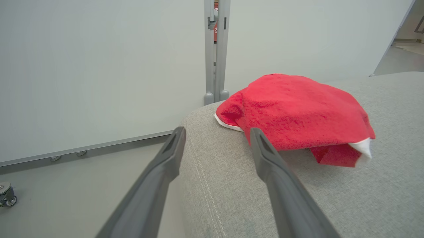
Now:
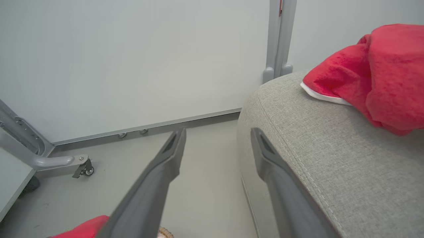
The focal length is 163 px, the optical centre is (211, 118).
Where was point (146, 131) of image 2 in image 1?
[84, 152]
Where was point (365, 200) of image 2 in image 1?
[239, 206]
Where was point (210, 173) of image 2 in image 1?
hidden
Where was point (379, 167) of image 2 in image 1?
[253, 180]
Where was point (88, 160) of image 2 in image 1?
[10, 188]
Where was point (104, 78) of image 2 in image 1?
[34, 97]
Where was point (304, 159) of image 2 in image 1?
[208, 176]
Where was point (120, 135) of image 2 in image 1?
[53, 158]
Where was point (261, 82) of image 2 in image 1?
[203, 105]
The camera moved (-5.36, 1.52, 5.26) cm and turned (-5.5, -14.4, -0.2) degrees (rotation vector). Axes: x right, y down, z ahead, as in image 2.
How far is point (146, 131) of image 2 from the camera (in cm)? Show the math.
Match in image 1: (84, 152)
Lens distortion: small
With the camera's turn undone = (84, 152) rotated by (5.5, 14.4, 0.2) degrees = (141, 132)
Shift in x = 141 - 146 = -5 px, too small to triangulate
Depth ≈ 76.1 cm
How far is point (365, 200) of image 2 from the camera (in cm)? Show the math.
Match in image 1: (239, 206)
Lens distortion: too large to triangulate
Depth ≈ 13.7 cm
